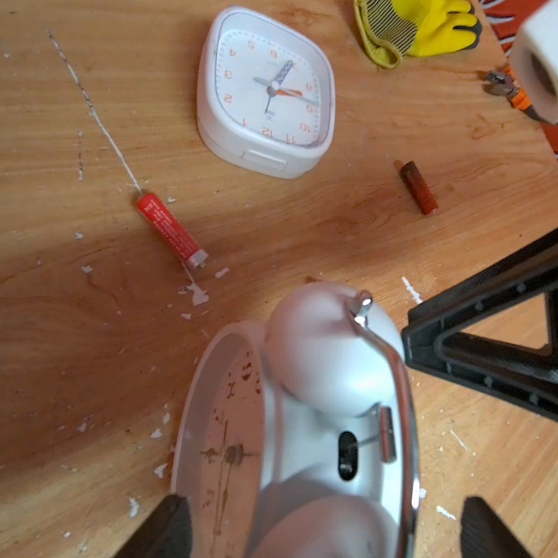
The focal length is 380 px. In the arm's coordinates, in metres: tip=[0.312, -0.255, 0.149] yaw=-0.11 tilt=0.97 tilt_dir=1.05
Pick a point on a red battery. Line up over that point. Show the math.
Red battery: pixel (171, 231)
Going straight down, the gripper lands at: (211, 491)
Error right in the picture ≈ -0.042 m
Error up in the picture ≈ 0.130 m
Picture right, in the arm's axes = (cos(yaw), sin(yaw)) = (cos(-0.11), sin(-0.11)) = (0.994, -0.110)
Picture up, in the arm's axes = (-sin(yaw), cos(yaw)) = (0.110, 0.994)
Move = error right × picture right + error up × picture up = -0.042 × (0.994, -0.110) + 0.130 × (0.110, 0.994) = (-0.027, 0.134) m
Target = tip + move = (0.312, -0.255) + (-0.027, 0.134) = (0.285, -0.121) m
Length of the move = √((-0.027)² + 0.134²) = 0.137 m
Lined up to begin with (within 0.02 m)? 0.137 ≥ 0.02, so no
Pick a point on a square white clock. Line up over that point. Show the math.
Square white clock: pixel (267, 91)
Going straight down, the gripper lands at: (211, 491)
Error right in the picture ≈ 0.001 m
Error up in the picture ≈ 0.235 m
Picture right, in the arm's axes = (cos(yaw), sin(yaw)) = (cos(-0.11), sin(-0.11)) = (0.994, -0.110)
Picture up, in the arm's axes = (-sin(yaw), cos(yaw)) = (0.110, 0.994)
Move = error right × picture right + error up × picture up = 0.001 × (0.994, -0.110) + 0.235 × (0.110, 0.994) = (0.027, 0.233) m
Target = tip + move = (0.312, -0.255) + (0.027, 0.233) = (0.339, -0.022) m
Length of the move = √(0.027² + 0.233²) = 0.235 m
Lined up to begin with (within 0.02 m)? 0.235 ≥ 0.02, so no
